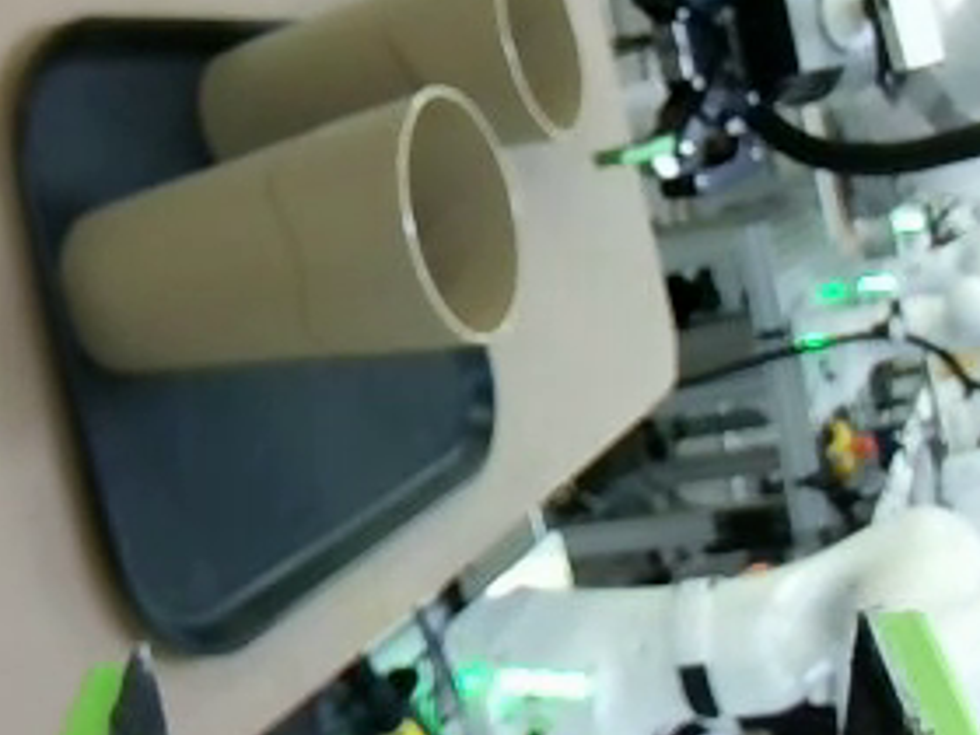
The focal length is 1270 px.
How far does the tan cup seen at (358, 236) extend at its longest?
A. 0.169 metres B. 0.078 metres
A.
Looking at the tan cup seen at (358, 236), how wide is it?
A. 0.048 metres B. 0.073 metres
B.
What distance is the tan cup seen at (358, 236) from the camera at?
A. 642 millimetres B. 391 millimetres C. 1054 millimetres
B.
